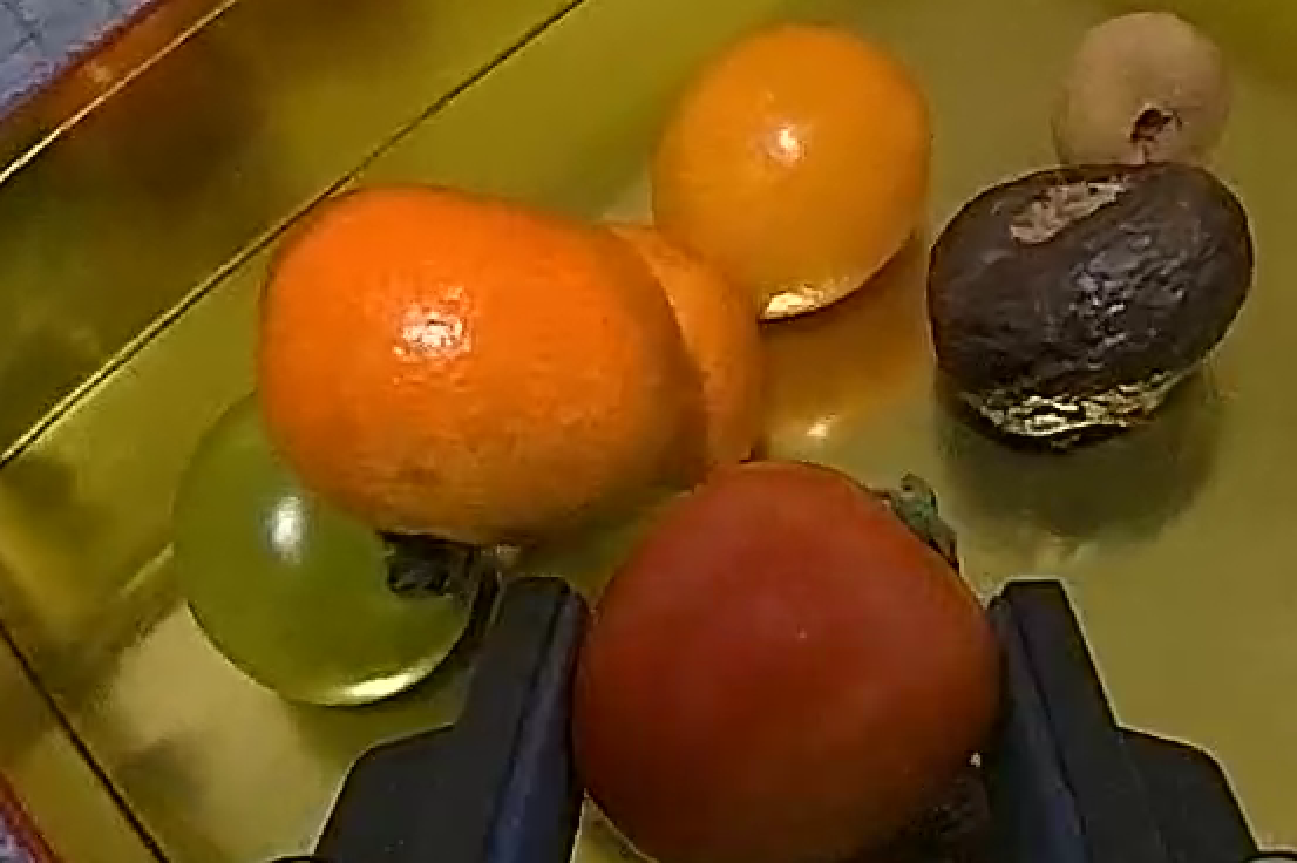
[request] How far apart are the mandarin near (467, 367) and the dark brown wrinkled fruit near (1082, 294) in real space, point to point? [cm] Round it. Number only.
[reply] 7
